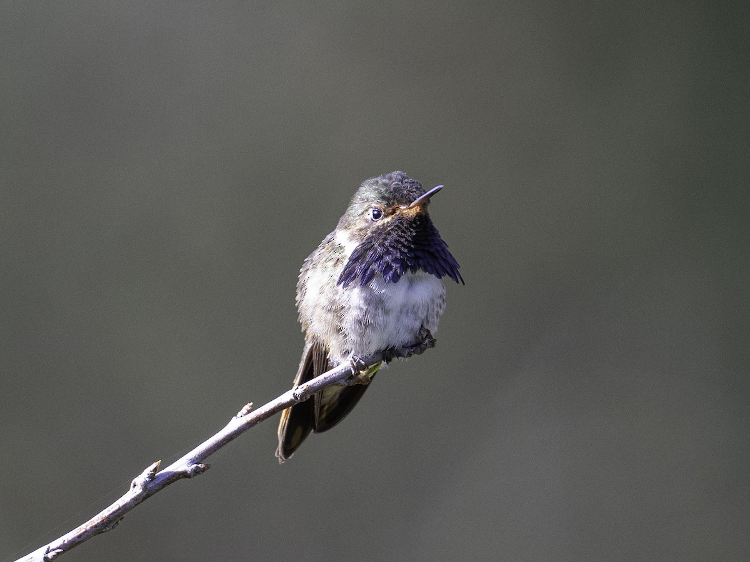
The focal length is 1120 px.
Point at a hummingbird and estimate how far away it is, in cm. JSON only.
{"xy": [368, 297], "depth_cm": 23.3}
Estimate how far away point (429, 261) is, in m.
0.231
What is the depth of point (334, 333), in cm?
23.9
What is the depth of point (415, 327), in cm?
23.7
